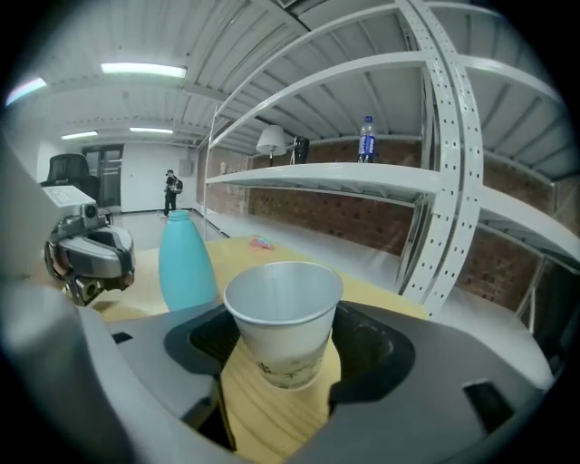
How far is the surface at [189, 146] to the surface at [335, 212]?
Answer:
My estimate is 581.3 cm.
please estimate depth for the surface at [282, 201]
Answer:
The surface at [282, 201] sits about 149.2 cm away.
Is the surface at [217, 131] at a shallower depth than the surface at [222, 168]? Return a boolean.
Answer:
false
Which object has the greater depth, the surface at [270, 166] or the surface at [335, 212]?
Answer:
The surface at [335, 212] sits farther back.
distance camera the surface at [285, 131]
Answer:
The depth is 94.0 cm.
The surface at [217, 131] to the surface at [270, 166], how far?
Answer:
339.4 cm
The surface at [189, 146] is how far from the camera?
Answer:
It's roughly 395.7 cm from the lens.
